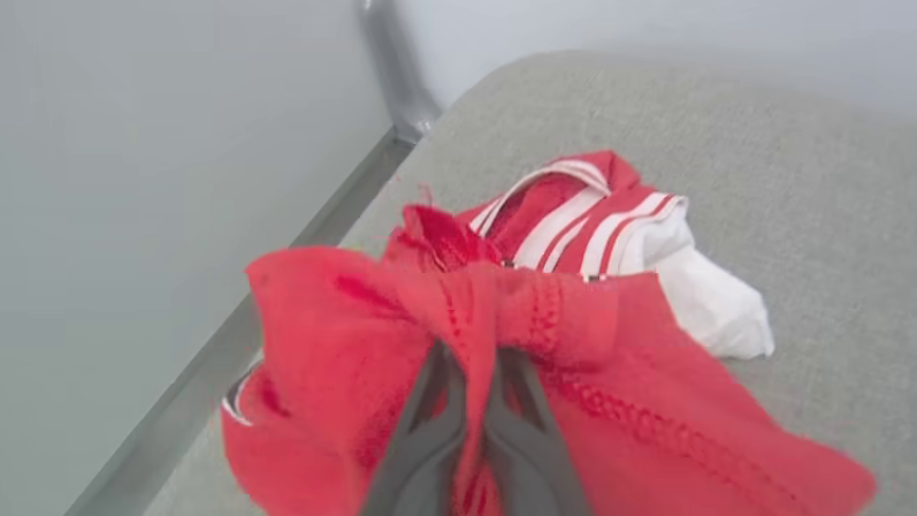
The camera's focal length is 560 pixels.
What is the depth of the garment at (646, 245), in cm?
26.6
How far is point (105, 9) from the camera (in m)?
0.388
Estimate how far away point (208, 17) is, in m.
0.457
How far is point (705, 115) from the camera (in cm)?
33.0
